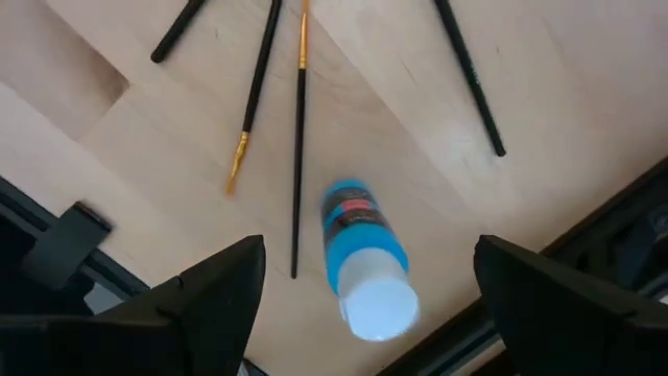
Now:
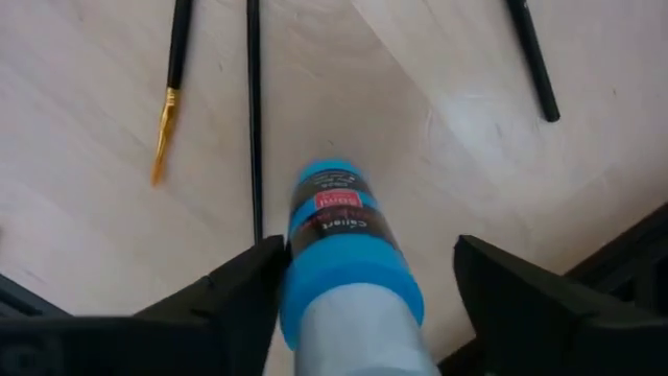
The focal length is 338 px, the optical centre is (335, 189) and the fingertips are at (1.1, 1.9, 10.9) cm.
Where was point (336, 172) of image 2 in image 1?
[354, 189]
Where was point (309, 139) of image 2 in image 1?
[335, 166]
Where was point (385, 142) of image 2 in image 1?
[386, 169]
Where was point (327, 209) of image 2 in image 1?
[349, 211]
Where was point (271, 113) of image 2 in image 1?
[310, 149]
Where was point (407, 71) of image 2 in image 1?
[402, 123]
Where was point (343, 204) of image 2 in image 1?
[359, 208]
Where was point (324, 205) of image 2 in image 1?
[347, 209]
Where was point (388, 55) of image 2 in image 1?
[390, 113]
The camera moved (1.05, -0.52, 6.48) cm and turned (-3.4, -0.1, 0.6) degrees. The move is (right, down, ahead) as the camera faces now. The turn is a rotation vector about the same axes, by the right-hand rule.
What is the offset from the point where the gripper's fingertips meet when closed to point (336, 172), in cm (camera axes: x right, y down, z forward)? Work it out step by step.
Match in image 1: (354, 189)
Lens distortion: small
With the camera's turn undone = (354, 189) rotated by (3.4, 0.1, -0.6) degrees = (355, 169)
Disparity in x = 355 - 336 = 19 px
Pixels from centre = 355 - 335 = 20 px
Depth = (focal length · move right - pixels from centre · move ahead) / disparity = (338 · 1.05 - 20 · 6.48) / 19 = (354.9 - 129.6) / 19 = 225.3 / 19 = 11.9 cm
Right of the camera = (x - centre x) · depth / focal length = (336 - 335) · 11.9 / 338 = 0.0 cm
Down from the camera = (y - centre y) · depth / focal length = (172 - 189) · 11.9 / 338 = -0.6 cm
Offset = (right, down, depth) - fingertips = (0.0, -0.6, 11.9) - (1.1, 1.9, 10.9) = (-1.1, -2.5, 1.0) cm
If I closed now, would that point be between the fingertips? no
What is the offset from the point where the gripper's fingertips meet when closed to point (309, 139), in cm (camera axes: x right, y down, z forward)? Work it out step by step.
Match in image 1: (335, 166)
Lens distortion: small
With the camera's turn undone = (335, 166) rotated by (3.4, 0.1, -0.6) degrees = (335, 146)
Disparity in x = 335 - 309 = 26 px
Pixels from centre = 335 - 335 = 0 px
Depth = (focal length · move right - pixels from centre · move ahead) / disparity = (338 · 1.05 - 0 · 6.48) / 26 = (354.9 - 0) / 26 = 354.9 / 26 = 13.6 cm
Right of the camera = (x - centre x) · depth / focal length = (309 - 335) · 13.6 / 338 = -1.0 cm
Down from the camera = (y - centre y) · depth / focal length = (139 - 189) · 13.6 / 338 = -2.0 cm
Offset = (right, down, depth) - fingertips = (-1.0, -2.0, 13.6) - (1.1, 1.9, 10.9) = (-2.1, -3.9, 2.7) cm
If I closed now, would that point be between the fingertips? no
